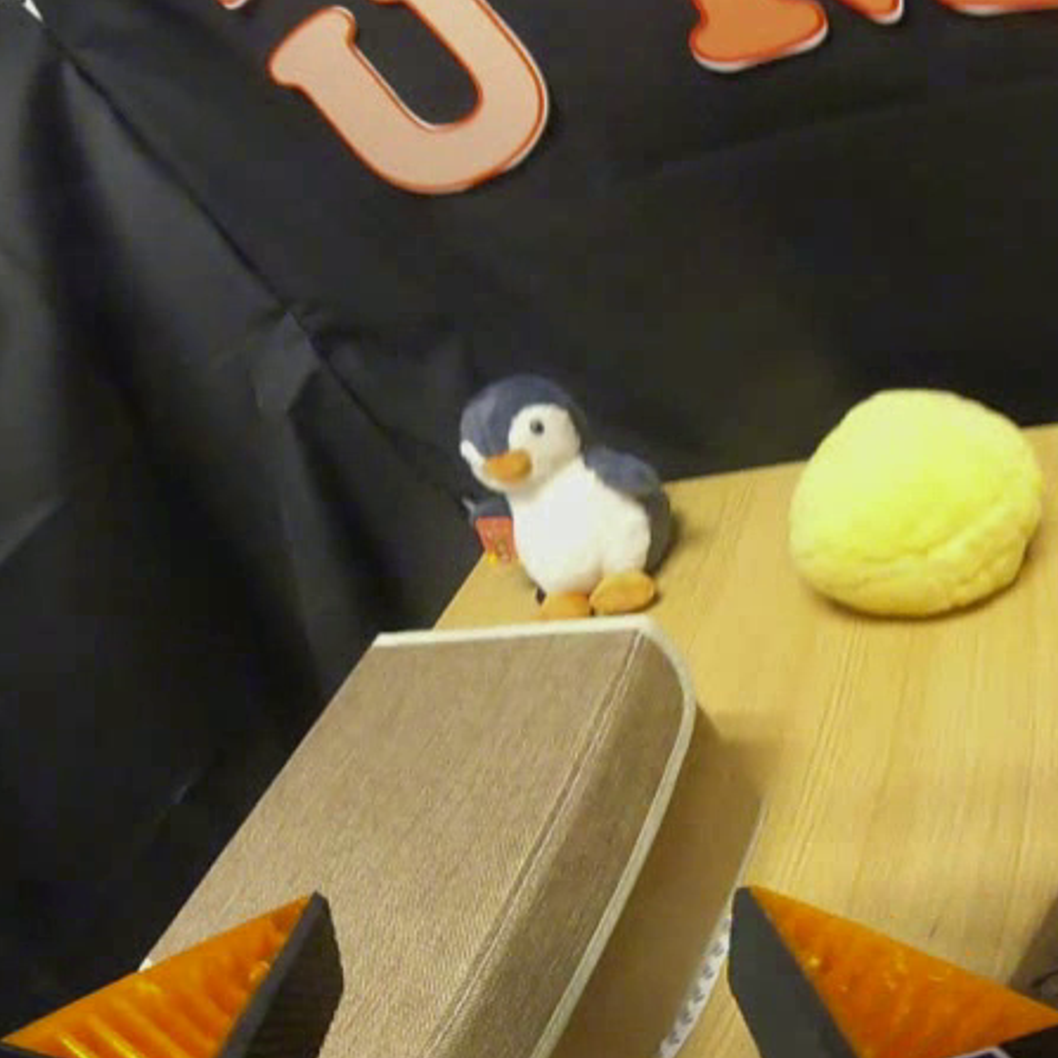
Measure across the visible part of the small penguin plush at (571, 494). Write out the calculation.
Actual span: about 12.1 cm
Endpoints: (511, 525), (640, 460)
Span in the image = sqrt((640 - 511)^2 + (525 - 460)^2) = 144 px
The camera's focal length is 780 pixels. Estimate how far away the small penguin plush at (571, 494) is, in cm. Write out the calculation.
Distance from the camera = focal length * actual span / span in the image = 780 * 12.1 / 144 = 65.5 cm
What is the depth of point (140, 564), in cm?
87.2
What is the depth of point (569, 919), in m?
0.268
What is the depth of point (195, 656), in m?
0.909
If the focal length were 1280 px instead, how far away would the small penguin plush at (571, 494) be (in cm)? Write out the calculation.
Distance from the camera = focal length * actual span / span in the image = 1280 * 12.1 / 144 = 107.6 cm
